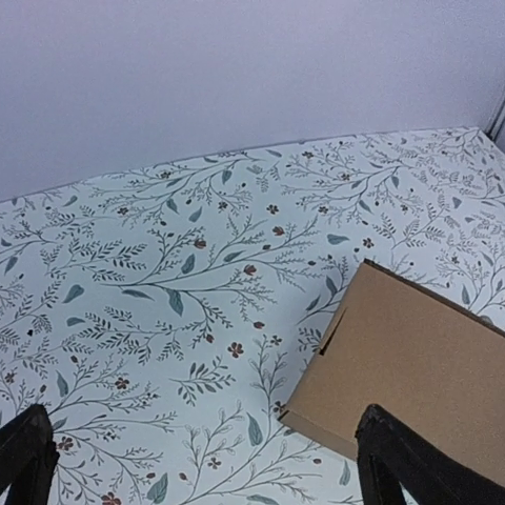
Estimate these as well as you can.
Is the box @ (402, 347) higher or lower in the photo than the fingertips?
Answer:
The box @ (402, 347) is higher in the photo.
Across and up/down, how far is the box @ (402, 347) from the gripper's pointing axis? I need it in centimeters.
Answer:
The alignment correction needed for the box @ (402, 347) in the gripper frame is 19 cm to the right and 13 cm down.
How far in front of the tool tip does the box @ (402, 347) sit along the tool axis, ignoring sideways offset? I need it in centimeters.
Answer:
In the gripper's forward direction, the gap from the tips to the box @ (402, 347) measures 17 cm.
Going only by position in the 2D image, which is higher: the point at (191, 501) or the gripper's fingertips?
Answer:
In the 2D image, the gripper's fingertips appear higher than the point at (191, 501).
